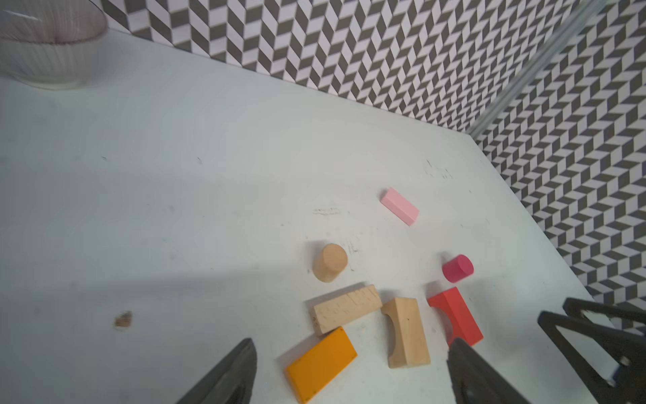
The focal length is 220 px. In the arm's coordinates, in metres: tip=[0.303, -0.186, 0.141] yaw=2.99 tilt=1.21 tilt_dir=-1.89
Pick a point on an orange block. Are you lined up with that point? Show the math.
Orange block: pixel (313, 371)
Spot straight below the gripper: (282, 388)
Offset right in the picture ≈ 0.021 m
Offset up in the picture ≈ 0.011 m
Picture right, in the arm's axes = (cos(yaw), sin(yaw)) = (cos(2.99), sin(2.99)) = (-0.989, 0.151)
Picture up, in the arm's axes = (-sin(yaw), cos(yaw)) = (-0.151, -0.989)
Move = offset right · picture right + offset up · picture up = 0.021 · (-0.989, 0.151) + 0.011 · (-0.151, -0.989) = (-0.022, -0.008) m
Goal = tip + move = (0.303, -0.186) + (-0.022, -0.008) = (0.281, -0.194) m
Length of the move = √((-0.022)² + (-0.008)²) = 0.023 m
Lined up (within 0.02 m)? 0.023 ≥ 0.02, so no
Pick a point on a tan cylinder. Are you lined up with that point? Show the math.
Tan cylinder: pixel (330, 263)
Spot straight below the gripper: (282, 388)
Offset right in the picture ≈ 0.026 m
Offset up in the picture ≈ 0.096 m
Picture right, in the arm's axes = (cos(yaw), sin(yaw)) = (cos(2.99), sin(2.99)) = (-0.989, 0.151)
Picture up, in the arm's axes = (-sin(yaw), cos(yaw)) = (-0.151, -0.989)
Move = offset right · picture right + offset up · picture up = 0.026 · (-0.989, 0.151) + 0.096 · (-0.151, -0.989) = (-0.040, -0.091) m
Goal = tip + move = (0.303, -0.186) + (-0.040, -0.091) = (0.263, -0.277) m
Length of the move = √((-0.040)² + (-0.091)²) = 0.099 m
Lined up (within 0.02 m)? 0.099 ≥ 0.02, so no
